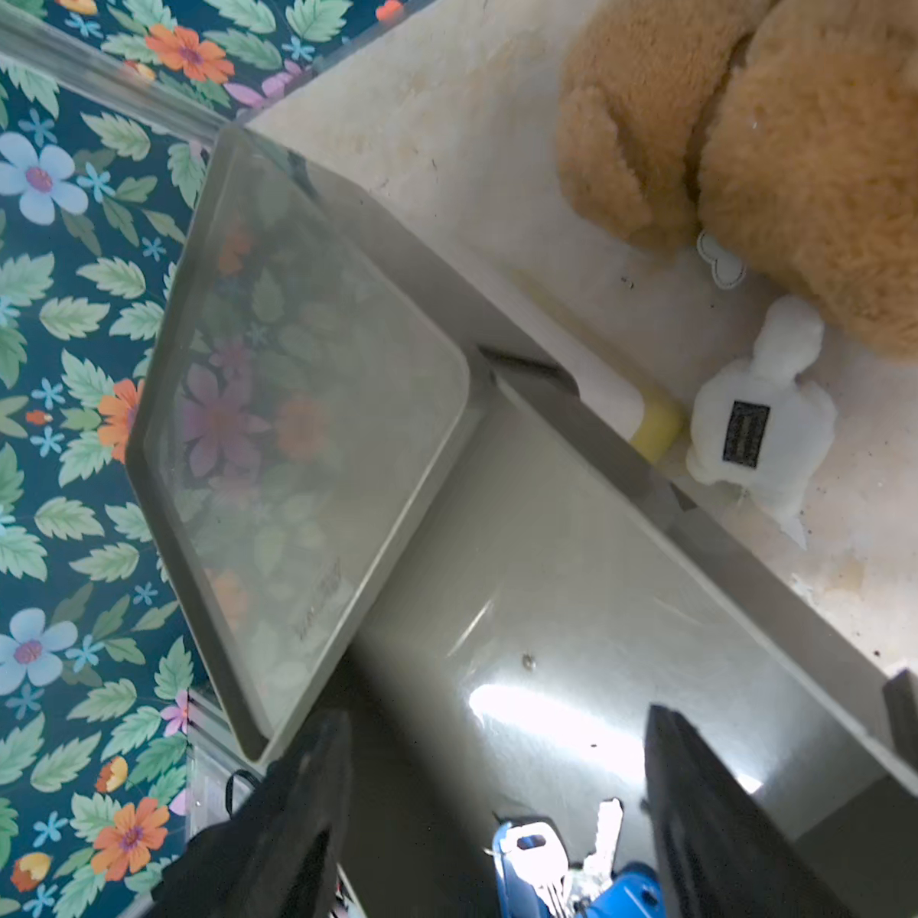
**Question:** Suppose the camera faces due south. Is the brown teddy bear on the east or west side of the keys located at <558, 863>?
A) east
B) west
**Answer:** B

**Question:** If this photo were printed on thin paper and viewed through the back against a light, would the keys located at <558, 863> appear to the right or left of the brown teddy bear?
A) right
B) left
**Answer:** A

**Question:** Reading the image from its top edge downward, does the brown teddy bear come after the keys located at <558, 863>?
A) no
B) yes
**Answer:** A

